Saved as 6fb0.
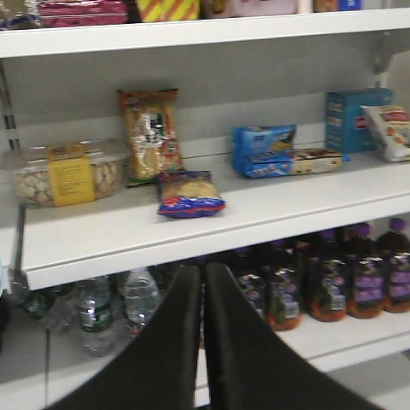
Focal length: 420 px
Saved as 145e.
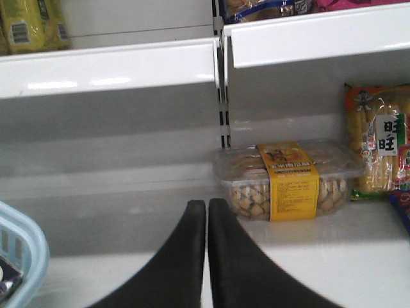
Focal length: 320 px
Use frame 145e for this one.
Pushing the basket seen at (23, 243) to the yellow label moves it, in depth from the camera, farther
